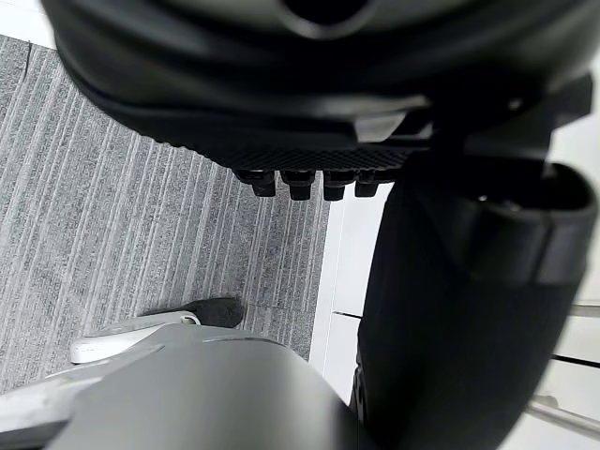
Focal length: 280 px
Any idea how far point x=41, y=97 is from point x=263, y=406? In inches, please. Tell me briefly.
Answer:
Straight line: 29.8 in.
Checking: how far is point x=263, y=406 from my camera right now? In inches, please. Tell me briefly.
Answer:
Close to 2.7 in.
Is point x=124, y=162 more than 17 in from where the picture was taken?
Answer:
yes
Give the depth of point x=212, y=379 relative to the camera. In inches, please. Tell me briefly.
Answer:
Roughly 2.9 in from the viewpoint.
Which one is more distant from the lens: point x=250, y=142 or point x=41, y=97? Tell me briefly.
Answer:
Point x=41, y=97 is further away.
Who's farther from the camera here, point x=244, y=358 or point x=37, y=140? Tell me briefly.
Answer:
Farther: point x=37, y=140
